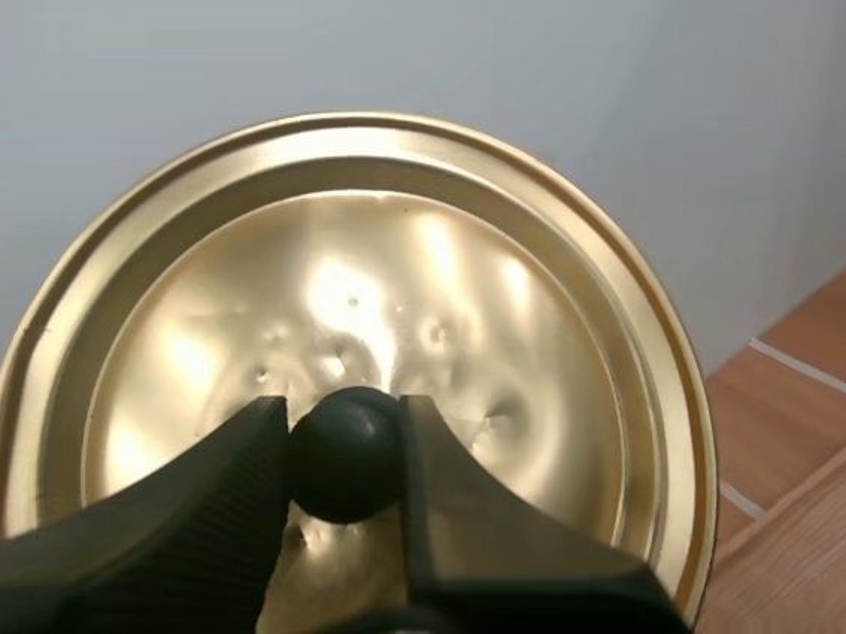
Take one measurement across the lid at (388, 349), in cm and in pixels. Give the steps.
True size ≈ 16.1 cm
Edges: (27, 312), (702, 383)
Size in pixels = √((702 − 27)² + (383 − 312)²) = 679 px
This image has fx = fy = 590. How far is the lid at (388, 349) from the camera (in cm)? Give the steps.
Depth = focal length × true size ÷ size in pixels = 590 × 16.1 ÷ 679 = 14.0 cm
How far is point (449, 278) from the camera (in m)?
0.151
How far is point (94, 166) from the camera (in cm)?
31.6
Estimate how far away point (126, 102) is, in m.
0.311
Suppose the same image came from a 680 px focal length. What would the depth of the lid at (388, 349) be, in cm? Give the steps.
Depth = focal length × true size ÷ size in pixels = 680 × 16.1 ÷ 679 = 16.1 cm
